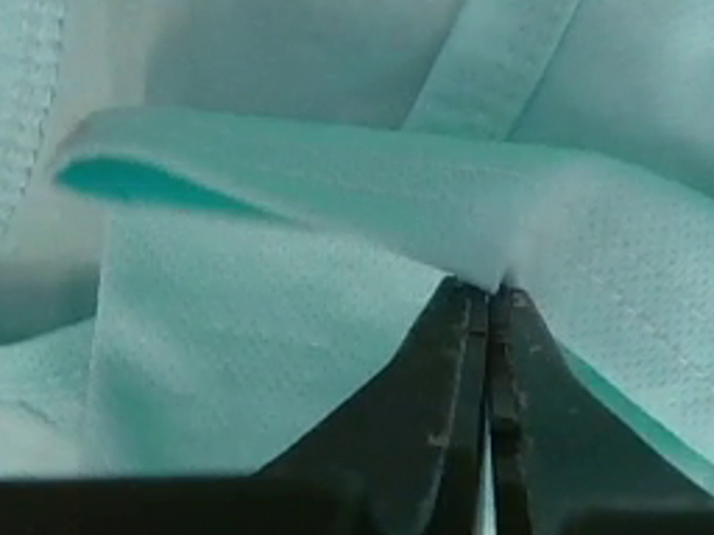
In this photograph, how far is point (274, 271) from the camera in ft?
0.56

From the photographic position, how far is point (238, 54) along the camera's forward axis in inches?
6.31

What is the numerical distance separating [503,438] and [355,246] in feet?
0.25

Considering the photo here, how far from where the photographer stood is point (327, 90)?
0.16m

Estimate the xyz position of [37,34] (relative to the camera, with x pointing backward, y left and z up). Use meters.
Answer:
(-0.162, 0.046, 0.034)

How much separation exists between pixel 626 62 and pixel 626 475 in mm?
84

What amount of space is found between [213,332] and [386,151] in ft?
0.15

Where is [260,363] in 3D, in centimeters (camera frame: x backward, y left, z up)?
(-17.7, 1.5, -1.5)

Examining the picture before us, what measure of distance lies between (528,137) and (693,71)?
26 millimetres

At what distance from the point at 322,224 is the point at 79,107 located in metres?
0.04

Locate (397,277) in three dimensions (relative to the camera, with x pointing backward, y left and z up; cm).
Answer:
(-16.7, -0.6, -0.1)

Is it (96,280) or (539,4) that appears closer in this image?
(539,4)

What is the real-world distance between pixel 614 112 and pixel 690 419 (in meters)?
0.05

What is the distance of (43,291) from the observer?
18.7 cm

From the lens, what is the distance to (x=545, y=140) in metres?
0.16

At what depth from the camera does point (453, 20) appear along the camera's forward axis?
152mm

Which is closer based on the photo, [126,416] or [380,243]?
[380,243]

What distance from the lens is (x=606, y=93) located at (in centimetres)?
15.3

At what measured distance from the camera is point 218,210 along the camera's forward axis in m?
0.17

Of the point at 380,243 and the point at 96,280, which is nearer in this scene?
the point at 380,243

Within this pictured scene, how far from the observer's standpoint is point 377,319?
6.72 inches
